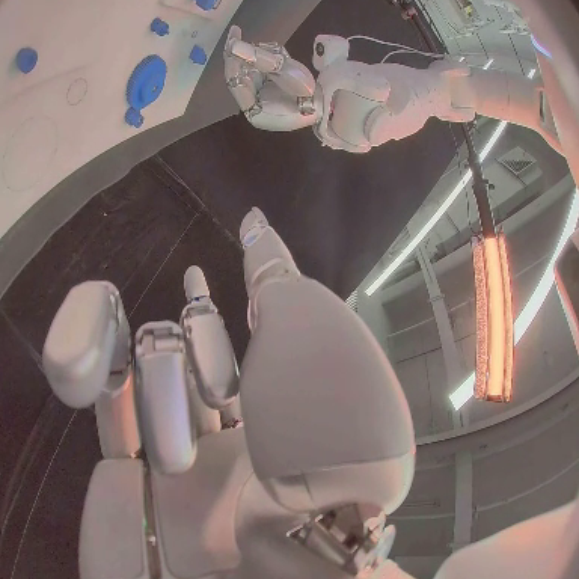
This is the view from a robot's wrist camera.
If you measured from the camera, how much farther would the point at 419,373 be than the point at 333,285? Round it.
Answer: 42 inches
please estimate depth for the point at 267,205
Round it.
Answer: 39 inches
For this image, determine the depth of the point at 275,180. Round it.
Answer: 37 inches
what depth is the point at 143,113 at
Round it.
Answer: 8 inches
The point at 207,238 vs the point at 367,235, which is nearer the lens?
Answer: The point at 207,238
